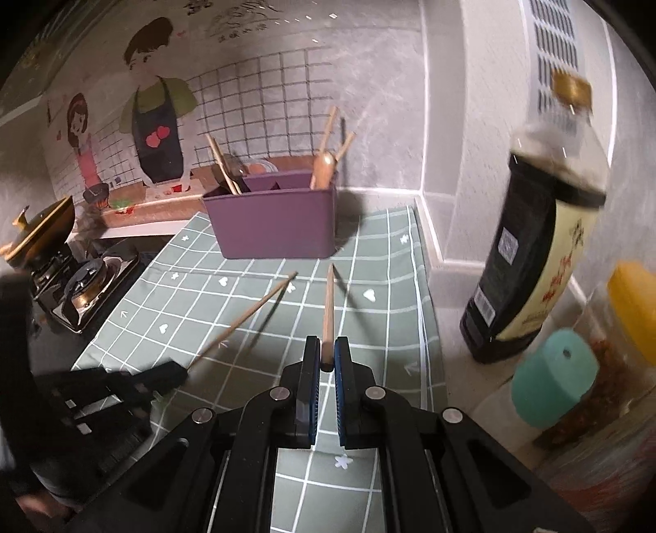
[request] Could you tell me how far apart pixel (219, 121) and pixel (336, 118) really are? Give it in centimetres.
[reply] Roughly 21.8 centimetres.
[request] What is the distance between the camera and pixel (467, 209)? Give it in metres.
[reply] Estimated at 0.212 metres.
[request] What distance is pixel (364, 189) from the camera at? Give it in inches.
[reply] Estimated at 16.4 inches.
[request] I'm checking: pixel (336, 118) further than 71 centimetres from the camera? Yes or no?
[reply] no
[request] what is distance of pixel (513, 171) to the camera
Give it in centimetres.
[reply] About 13.1 centimetres.
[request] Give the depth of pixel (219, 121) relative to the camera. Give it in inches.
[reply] The camera is 14.6 inches from pixel (219, 121).
